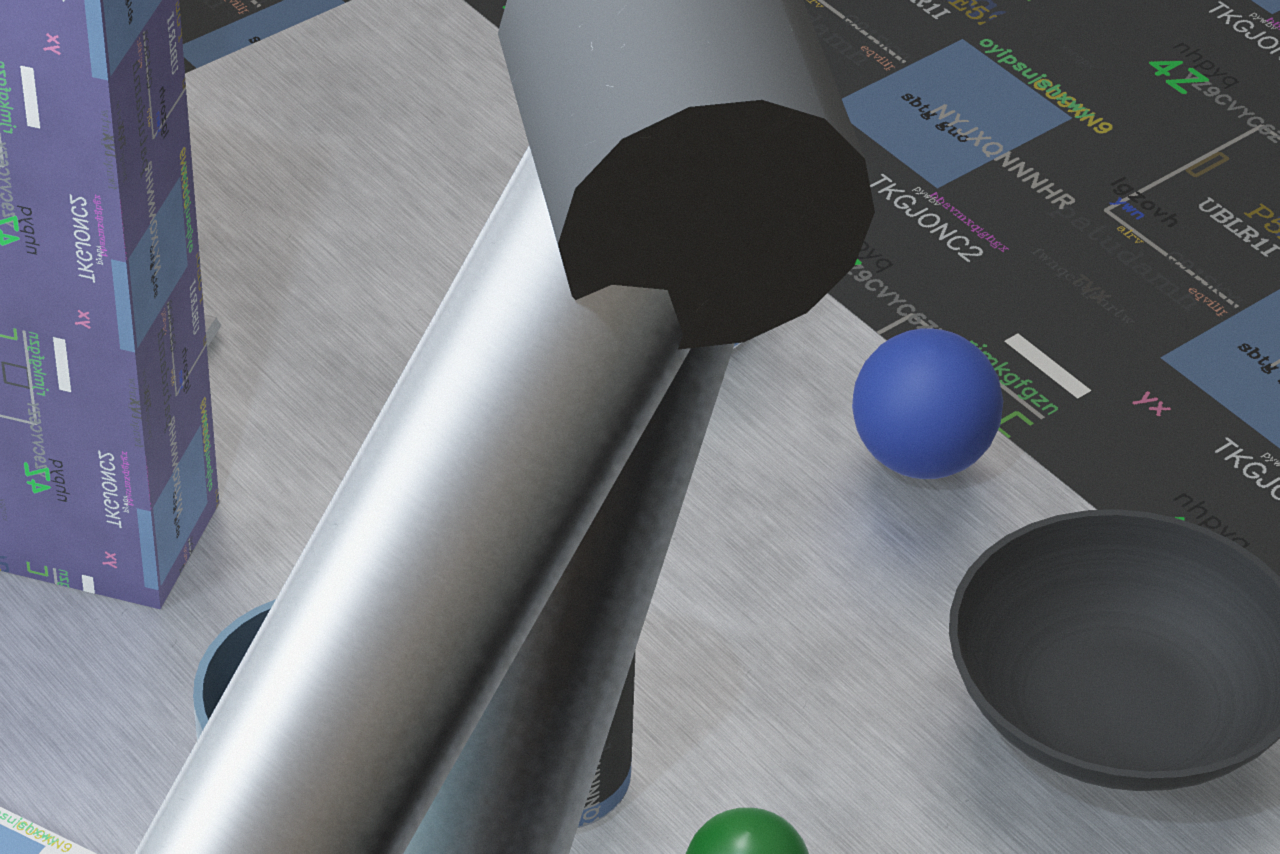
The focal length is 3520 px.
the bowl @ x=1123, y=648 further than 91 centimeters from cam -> yep
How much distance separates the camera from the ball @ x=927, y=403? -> 130 centimeters
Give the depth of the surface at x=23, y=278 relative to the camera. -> 119 centimeters
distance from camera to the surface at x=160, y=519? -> 126 centimeters
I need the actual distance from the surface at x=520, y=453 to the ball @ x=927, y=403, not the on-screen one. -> 63 centimeters
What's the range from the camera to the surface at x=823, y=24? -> 259 centimeters
